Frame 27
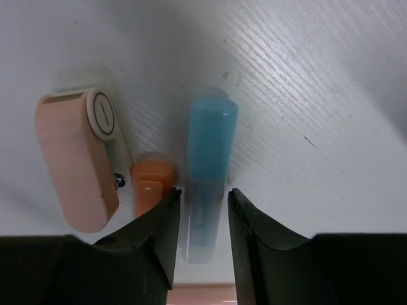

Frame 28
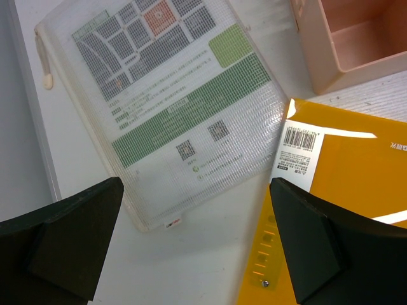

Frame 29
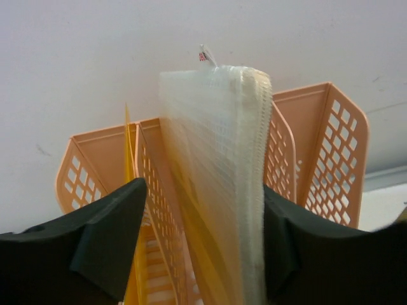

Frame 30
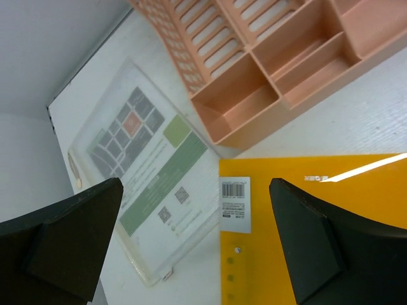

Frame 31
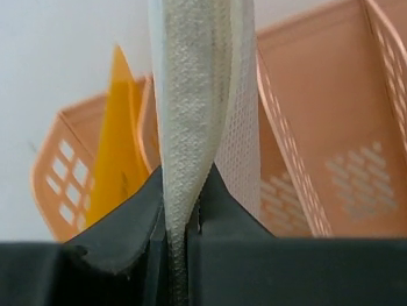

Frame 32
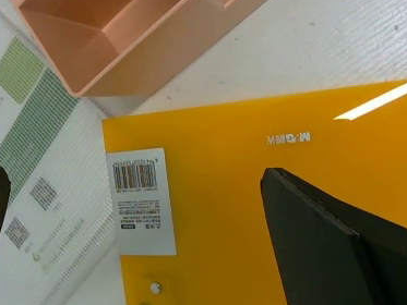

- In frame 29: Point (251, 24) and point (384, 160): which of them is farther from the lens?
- Point (384, 160)
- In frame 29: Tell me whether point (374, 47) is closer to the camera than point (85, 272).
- No
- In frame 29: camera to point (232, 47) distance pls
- Approximately 13 inches
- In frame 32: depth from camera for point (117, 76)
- Approximately 8 inches
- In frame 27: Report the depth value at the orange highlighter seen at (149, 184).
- Approximately 5 inches
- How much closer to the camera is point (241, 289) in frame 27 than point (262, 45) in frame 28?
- 7 inches
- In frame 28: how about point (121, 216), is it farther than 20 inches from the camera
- No
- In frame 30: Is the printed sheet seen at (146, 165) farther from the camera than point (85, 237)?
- Yes
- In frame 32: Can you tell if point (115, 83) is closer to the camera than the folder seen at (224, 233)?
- Yes
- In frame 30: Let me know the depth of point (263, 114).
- Approximately 9 inches
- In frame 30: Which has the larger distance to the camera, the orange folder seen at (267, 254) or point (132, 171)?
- Point (132, 171)
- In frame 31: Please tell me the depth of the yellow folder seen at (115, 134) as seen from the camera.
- Approximately 11 inches
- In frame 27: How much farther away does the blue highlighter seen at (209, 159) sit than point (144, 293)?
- Approximately 3 inches
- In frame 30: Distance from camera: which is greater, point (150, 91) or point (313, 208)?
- Point (150, 91)
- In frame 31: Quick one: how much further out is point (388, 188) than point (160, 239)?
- Approximately 12 inches
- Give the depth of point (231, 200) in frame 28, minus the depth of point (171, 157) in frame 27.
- 6 inches
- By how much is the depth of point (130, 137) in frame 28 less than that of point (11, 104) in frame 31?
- 5 inches
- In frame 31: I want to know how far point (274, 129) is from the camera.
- Approximately 12 inches
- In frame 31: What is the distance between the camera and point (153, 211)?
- Approximately 4 inches
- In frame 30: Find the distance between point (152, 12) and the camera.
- Approximately 13 inches
